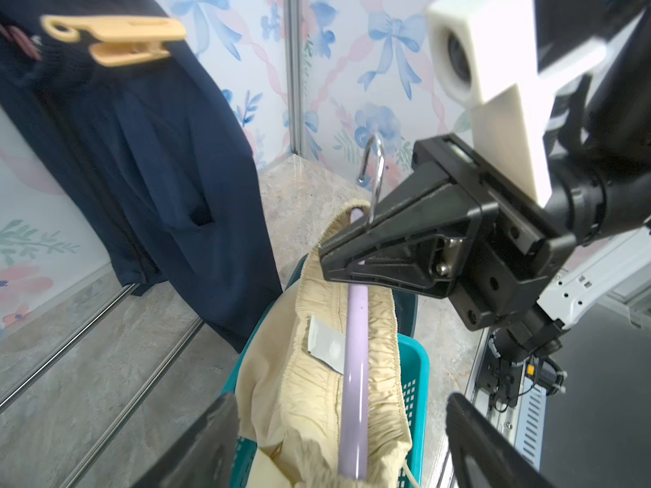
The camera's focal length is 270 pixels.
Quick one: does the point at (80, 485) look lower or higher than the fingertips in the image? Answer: lower
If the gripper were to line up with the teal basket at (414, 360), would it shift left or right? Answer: right
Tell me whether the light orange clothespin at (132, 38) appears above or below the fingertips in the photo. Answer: above
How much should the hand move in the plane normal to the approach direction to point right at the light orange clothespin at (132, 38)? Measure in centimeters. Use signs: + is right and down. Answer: (-13.4, -12.1)
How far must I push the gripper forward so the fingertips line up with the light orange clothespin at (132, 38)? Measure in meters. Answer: 0.145
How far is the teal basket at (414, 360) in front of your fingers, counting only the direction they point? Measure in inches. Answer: 9.4
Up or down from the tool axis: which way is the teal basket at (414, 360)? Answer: down
